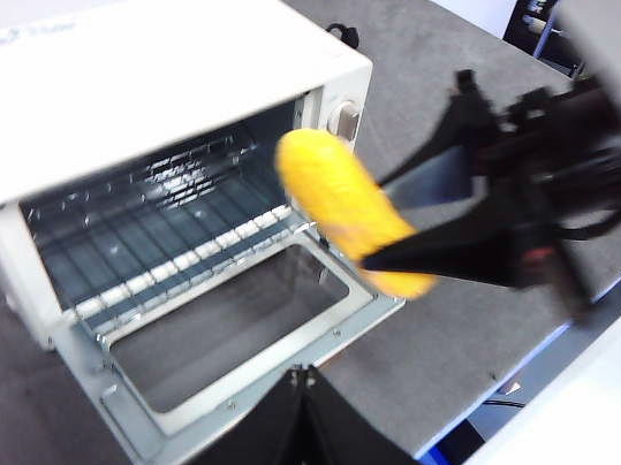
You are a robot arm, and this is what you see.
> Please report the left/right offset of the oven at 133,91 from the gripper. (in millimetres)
Left: 132 millimetres
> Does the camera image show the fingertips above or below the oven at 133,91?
Below
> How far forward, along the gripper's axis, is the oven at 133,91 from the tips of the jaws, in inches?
Approximately 12.8 inches
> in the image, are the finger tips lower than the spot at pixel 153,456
No
